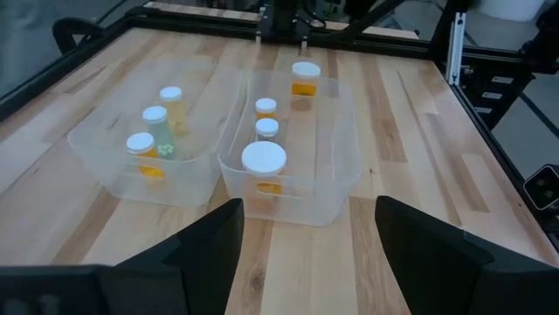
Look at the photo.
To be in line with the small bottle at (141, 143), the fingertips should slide 0.158 m left.
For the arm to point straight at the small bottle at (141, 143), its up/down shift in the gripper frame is 0.028 m down.
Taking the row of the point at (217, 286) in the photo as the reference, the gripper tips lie above it.
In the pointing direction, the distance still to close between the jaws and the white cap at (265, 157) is 0.173 m.
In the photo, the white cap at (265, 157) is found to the left of the gripper.
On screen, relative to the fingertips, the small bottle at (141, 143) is higher.
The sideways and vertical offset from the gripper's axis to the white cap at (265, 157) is 0.028 m left and 0.039 m down.
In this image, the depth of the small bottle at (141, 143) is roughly 0.293 m.
